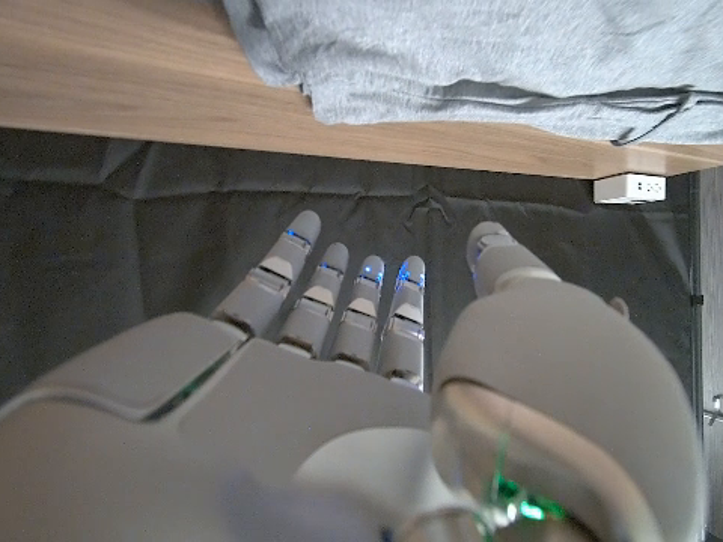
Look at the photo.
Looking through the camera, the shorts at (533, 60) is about 213 millimeters away.
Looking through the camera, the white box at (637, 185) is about 652 millimeters away.
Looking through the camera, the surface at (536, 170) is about 594 millimeters away.
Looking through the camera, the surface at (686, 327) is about 816 millimeters away.
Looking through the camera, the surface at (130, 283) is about 387 millimeters away.
